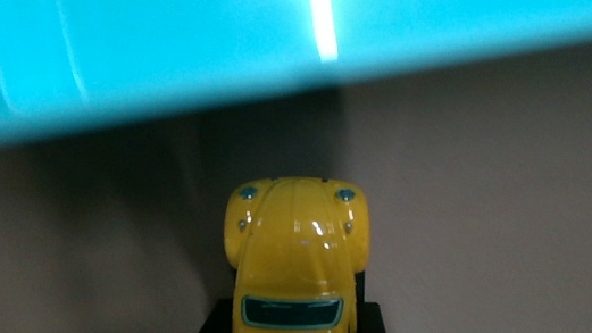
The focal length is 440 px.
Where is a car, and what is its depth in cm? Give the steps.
Position in the image: (292, 317)
Edge pixels: (233, 310), (356, 310)
Apparent size = 356 - 233 = 123 px
Real size: about 3.7 cm
Distance = focal length * real size / apparent size = 440 * 3.7 / 123 = 13.2 cm
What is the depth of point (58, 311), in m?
0.170
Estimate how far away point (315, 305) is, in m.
0.128
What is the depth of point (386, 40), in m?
0.172
